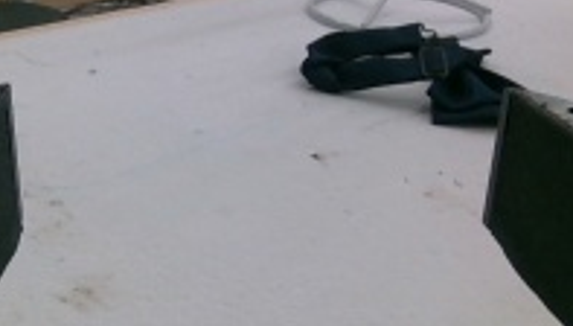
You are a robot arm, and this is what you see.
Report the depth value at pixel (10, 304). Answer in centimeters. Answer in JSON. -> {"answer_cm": 18.9}
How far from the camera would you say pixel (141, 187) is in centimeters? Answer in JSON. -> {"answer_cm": 25.3}
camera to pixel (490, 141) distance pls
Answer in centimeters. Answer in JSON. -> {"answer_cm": 31.4}
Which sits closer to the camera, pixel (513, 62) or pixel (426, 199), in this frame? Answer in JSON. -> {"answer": "pixel (426, 199)"}
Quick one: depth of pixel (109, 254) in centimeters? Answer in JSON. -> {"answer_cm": 21.5}
